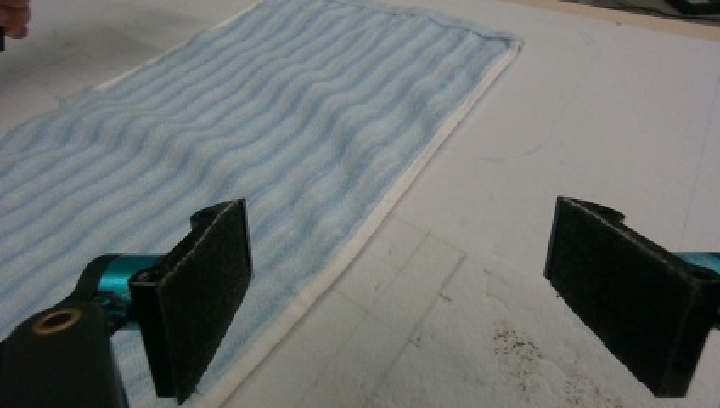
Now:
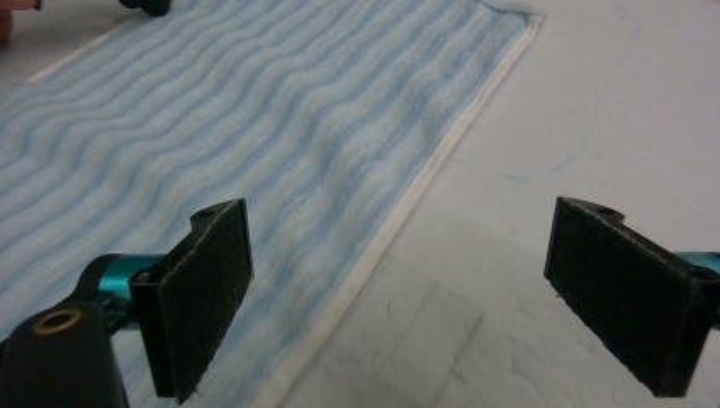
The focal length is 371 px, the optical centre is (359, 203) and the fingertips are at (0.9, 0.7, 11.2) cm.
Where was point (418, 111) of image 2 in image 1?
[418, 111]
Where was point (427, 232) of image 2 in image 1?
[423, 197]
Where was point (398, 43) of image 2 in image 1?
[402, 61]
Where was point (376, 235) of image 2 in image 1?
[382, 199]
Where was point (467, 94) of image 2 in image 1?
[458, 99]
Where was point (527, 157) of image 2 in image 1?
[505, 144]
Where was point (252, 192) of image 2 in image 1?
[281, 170]
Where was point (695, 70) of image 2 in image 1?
[644, 82]
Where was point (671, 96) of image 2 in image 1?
[624, 101]
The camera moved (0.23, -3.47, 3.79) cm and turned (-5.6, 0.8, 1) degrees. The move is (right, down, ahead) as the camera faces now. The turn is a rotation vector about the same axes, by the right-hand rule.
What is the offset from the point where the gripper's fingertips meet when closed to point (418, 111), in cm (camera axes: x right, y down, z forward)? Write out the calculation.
Same point in image 1: (418, 111)
Lens distortion: small
With the camera's turn undone = (418, 111) rotated by (5.6, -0.8, -1) degrees = (412, 71)
Shift in y = 71 − 111 = -40 px
Pixels from centre = 71 − 203 = -132 px
Depth = (focal length × move down − pixels from centre × move ahead) / shift = (371 × (-3.47) − (-132) × 3.79) / (-40) = (-1287.37 − (-500.28)) / (-40) = -787.09 / (-40) = 19.7 cm
Right of the camera = (x − centre x) × depth / focal length = (418 − 359) × 19.7 / 371 = 3.1 cm
Down from the camera = (y − centre y) × depth / focal length = (111 − 203) × 19.7 / 371 = -4.9 cm
Offset = (right, down, depth) − fingertips = (3.1, -4.9, 19.7) − (0.9, 0.7, 11.2) = (2.2, -5.6, 8.5) cm
Between the fingers? no
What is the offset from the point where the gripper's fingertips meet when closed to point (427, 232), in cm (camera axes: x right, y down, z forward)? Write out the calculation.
Same point in image 1: (423, 197)
Lens distortion: small
With the camera's turn undone = (423, 197) rotated by (5.6, -0.8, -1) degrees = (418, 160)
Shift in y = 160 − 232 = -72 px
Pixels from centre = 160 − 203 = -43 px
Depth = (focal length × move down − pixels from centre × move ahead) / shift = (371 × (-3.47) − (-43) × 3.79) / (-72) = (-1287.37 − (-162.97)) / (-72) = -1124.4 / (-72) = 15.6 cm
Right of the camera = (x − centre x) × depth / focal length = (427 − 359) × 15.6 / 371 = 2.9 cm
Down from the camera = (y − centre y) × depth / focal length = (232 − 203) × 15.6 / 371 = 1.2 cm
Offset = (right, down, depth) − fingertips = (2.9, 1.2, 15.6) − (0.9, 0.7, 11.2) = (2.0, 0.5, 4.4) cm
Between the fingers? no
